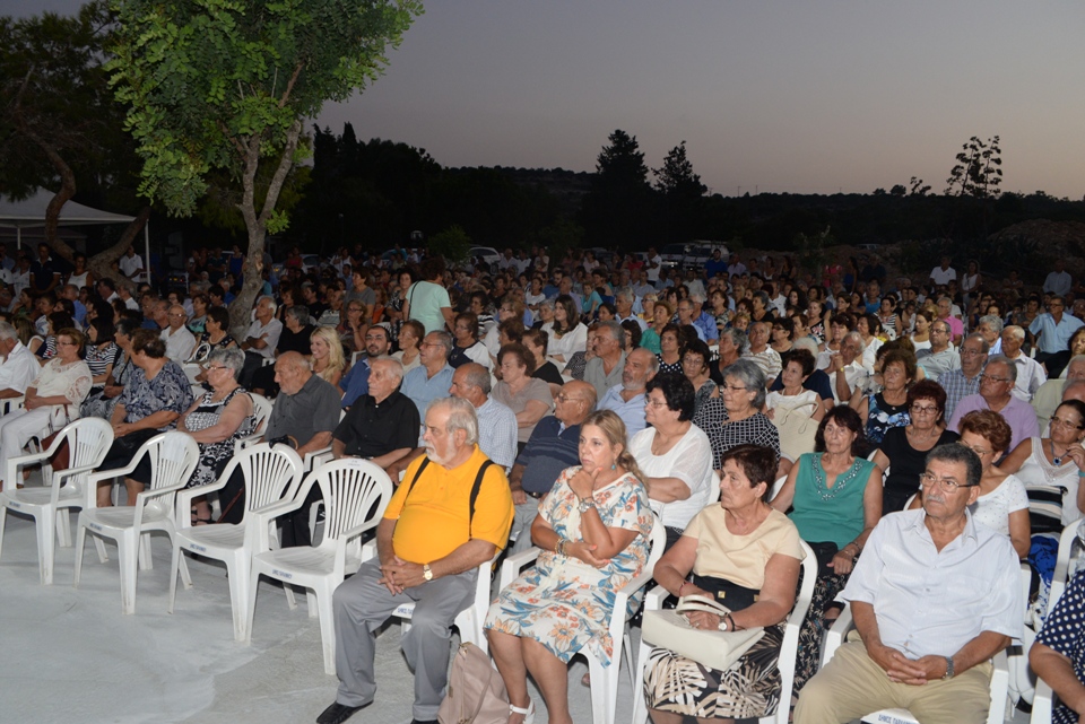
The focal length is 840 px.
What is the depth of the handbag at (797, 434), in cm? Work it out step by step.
Opposite edges: (794, 409), (794, 462)
Physical span: about 28.3 cm
Apparent span = 462 - 409 = 53 px
Distance from the camera = focal length * physical span / apparent span = 840 * 28.3 / 53 = 448.5 cm
